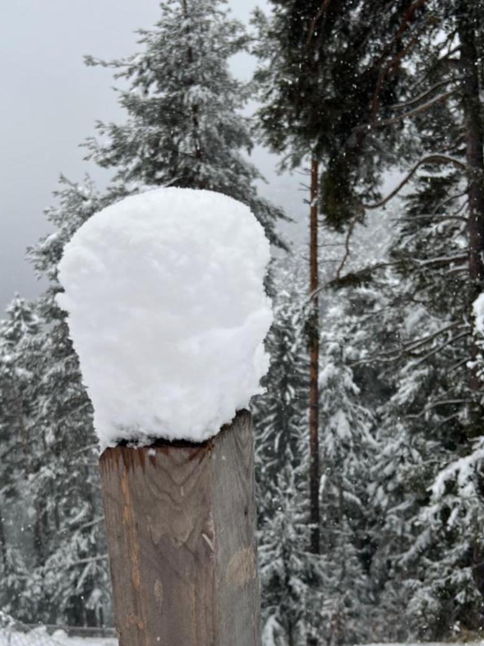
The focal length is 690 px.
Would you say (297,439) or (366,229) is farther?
(297,439)

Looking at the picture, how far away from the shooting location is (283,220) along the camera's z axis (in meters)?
15.4

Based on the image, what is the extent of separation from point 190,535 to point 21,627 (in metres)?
8.74

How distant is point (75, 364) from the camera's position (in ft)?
55.2

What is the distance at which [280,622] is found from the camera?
15.3 metres

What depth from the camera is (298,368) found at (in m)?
24.6

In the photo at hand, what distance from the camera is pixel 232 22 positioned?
13.8 meters

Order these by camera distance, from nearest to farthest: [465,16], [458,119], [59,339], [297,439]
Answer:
[465,16]
[458,119]
[59,339]
[297,439]

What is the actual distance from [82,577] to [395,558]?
865cm

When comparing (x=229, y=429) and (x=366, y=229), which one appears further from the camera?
(x=366, y=229)

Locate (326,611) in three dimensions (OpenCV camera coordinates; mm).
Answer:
(1791, 6034, 13962)

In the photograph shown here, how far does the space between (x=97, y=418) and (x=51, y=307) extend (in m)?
17.1

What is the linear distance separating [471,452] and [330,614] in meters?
5.94

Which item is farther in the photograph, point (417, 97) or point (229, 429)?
point (417, 97)

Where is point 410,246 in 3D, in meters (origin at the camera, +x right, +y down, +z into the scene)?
(3.21, -1.43, 13.69)

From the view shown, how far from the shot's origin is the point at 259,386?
4.23 feet

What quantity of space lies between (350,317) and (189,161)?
1144 cm

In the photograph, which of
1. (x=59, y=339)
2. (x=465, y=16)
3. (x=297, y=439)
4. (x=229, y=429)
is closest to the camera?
(x=229, y=429)

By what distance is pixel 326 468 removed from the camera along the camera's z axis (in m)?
22.1

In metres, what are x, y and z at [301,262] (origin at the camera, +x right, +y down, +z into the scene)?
(1.28, -1.28, 15.43)

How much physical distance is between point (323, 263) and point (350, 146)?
4.63 metres

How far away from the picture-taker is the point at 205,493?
1034 millimetres

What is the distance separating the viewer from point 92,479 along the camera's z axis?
18.8 meters
